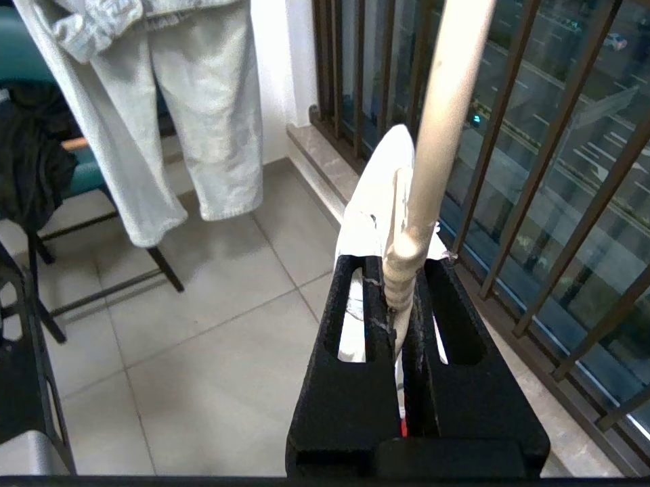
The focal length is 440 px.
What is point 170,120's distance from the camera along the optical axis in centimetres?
106.2

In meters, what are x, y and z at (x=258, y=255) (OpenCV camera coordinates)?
(-0.237, 0.042, 1.601)

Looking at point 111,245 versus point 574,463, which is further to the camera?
point 111,245

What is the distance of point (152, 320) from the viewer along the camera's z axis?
1493 mm

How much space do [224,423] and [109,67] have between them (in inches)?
37.28

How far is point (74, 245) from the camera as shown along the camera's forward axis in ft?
5.69

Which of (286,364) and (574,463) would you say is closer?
(574,463)

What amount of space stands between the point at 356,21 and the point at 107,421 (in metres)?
1.33

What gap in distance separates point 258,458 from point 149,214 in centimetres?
70.8

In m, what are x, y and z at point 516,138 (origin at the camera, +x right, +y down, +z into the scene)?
(0.368, -0.200, 0.811)

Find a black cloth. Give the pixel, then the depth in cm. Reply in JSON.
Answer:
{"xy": [5, 156], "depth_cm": 102.7}

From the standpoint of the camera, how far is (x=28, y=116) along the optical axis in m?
1.10

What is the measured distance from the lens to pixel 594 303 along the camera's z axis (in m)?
0.79

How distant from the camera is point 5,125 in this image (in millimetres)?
1064

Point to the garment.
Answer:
(378,189)

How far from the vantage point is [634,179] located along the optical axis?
619 mm

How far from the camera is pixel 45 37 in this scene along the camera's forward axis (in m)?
0.77

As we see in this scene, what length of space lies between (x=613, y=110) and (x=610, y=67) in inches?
2.40
